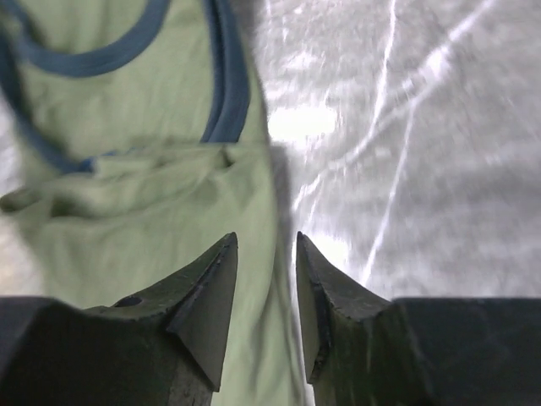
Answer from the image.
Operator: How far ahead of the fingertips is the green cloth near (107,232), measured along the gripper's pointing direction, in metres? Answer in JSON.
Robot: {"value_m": 0.054}
